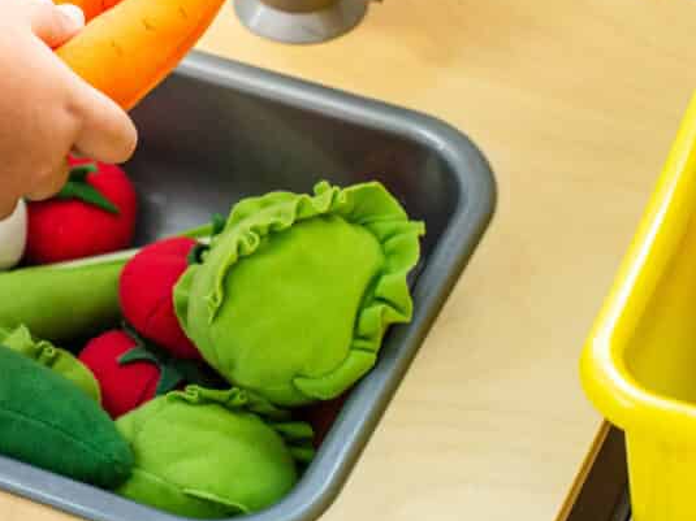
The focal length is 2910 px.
Measured across, the plush green lettuce at pixel (301, 290) comes to 0.10 m.
Along the camera's viewing axis, the plush green lettuce at pixel (301, 290) is 1.20 m out.
